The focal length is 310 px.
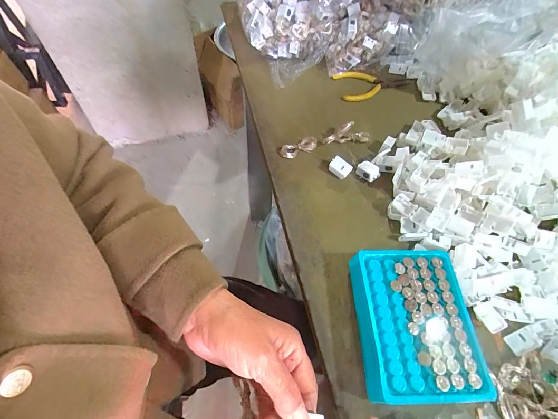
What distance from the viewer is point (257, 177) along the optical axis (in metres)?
0.888

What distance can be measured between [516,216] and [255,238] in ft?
2.914

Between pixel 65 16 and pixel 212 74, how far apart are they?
0.484m

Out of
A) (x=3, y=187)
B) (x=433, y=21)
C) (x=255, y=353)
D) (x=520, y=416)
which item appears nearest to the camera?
(x=3, y=187)

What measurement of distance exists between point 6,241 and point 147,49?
39.16 inches

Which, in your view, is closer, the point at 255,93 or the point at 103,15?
the point at 255,93

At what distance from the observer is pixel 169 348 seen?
1.139ft

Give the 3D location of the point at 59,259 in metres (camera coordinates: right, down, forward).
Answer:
(-0.131, 0.030, 0.185)

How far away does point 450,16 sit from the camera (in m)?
0.403

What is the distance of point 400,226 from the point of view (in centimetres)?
36.2

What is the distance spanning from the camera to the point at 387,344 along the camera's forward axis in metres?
0.269

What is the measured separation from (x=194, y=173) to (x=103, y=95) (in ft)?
1.320

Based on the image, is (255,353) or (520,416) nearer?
(255,353)

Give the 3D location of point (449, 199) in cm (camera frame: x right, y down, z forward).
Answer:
(19.3, -1.1, 34.9)

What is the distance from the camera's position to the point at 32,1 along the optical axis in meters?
0.773

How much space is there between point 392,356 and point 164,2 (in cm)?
102.5

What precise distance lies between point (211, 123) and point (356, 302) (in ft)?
4.005

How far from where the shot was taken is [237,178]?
124.7 centimetres

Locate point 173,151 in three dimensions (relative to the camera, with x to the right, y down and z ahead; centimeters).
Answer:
(-43.1, -23.6, 126.1)

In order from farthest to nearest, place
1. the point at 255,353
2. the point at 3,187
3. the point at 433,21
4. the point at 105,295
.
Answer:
the point at 433,21 > the point at 255,353 > the point at 105,295 > the point at 3,187

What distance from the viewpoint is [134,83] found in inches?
40.96

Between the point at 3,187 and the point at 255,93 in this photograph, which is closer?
the point at 3,187

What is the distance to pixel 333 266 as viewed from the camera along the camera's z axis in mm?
335
